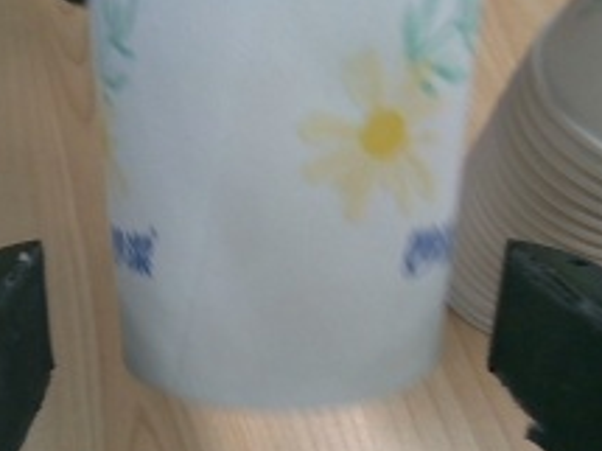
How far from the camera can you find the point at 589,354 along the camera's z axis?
81mm

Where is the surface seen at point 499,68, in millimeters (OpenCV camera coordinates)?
(98, -79, 324)

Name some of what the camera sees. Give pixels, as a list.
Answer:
- cup (275, 144)

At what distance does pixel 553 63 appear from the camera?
17.0cm

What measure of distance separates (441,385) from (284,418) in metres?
0.059

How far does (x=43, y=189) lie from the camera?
25.0 cm

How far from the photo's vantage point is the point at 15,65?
28.8cm

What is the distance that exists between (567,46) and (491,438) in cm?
13.0

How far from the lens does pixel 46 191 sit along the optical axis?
0.250m

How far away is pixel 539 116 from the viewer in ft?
0.572

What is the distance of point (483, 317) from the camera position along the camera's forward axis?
234 millimetres

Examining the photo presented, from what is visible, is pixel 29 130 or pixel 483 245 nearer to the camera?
pixel 483 245

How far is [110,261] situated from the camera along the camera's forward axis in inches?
9.25

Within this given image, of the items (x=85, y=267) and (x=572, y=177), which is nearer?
(x=572, y=177)

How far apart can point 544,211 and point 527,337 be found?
99mm

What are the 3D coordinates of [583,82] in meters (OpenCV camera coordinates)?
(0.068, -0.035, 0.161)

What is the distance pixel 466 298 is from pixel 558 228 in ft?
0.194
